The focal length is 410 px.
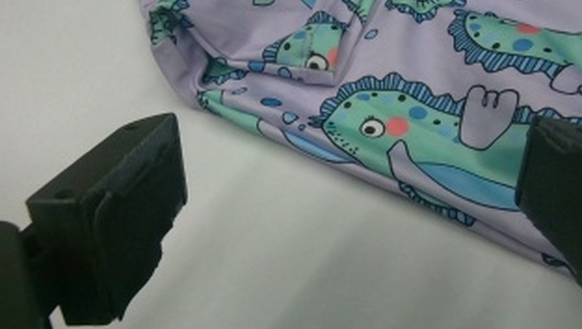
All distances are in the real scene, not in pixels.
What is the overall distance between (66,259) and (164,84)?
14.2 centimetres

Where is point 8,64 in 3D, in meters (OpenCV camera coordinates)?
(-0.164, -0.059, 0.246)

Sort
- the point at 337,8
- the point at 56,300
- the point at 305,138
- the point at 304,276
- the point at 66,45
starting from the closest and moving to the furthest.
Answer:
the point at 56,300, the point at 304,276, the point at 305,138, the point at 337,8, the point at 66,45

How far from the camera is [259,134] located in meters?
0.16

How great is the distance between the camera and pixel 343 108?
6.19 inches

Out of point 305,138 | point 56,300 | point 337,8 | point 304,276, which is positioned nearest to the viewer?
point 56,300

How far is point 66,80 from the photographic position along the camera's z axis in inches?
8.71

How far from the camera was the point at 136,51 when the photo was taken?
0.22 metres

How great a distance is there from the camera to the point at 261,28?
0.604ft

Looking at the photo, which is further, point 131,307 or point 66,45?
point 66,45

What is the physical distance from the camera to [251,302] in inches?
5.05

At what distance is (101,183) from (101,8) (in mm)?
228

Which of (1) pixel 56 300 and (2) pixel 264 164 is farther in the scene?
(2) pixel 264 164

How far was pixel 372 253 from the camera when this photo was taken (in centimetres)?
12.6

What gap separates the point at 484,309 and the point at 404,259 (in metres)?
0.03

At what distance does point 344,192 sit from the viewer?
0.461ft

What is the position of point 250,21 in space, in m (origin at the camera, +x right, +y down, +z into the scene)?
(-0.018, -0.065, 0.182)

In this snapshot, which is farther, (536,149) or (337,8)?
(337,8)

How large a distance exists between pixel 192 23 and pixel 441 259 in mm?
133

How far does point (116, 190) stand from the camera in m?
0.07

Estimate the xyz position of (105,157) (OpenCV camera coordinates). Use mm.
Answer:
(-35, -1, 78)

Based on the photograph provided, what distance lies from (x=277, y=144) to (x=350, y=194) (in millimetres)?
38

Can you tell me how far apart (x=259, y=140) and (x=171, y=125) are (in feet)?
0.23
